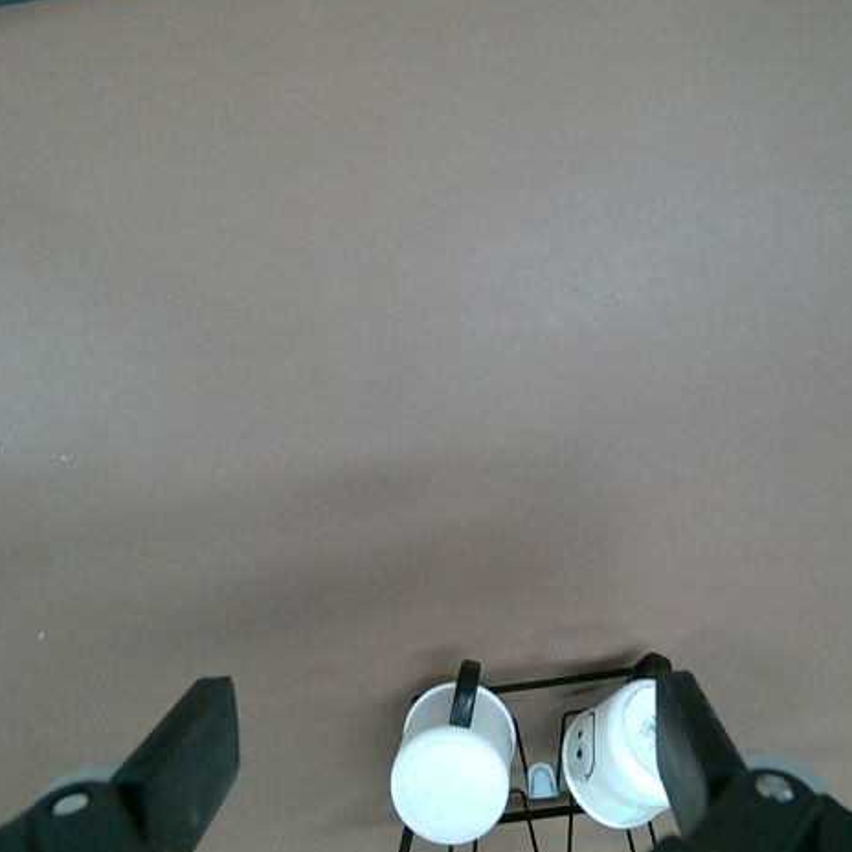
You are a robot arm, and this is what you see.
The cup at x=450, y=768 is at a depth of 50.1 cm.
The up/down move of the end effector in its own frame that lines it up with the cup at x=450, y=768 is 22.0 cm down.
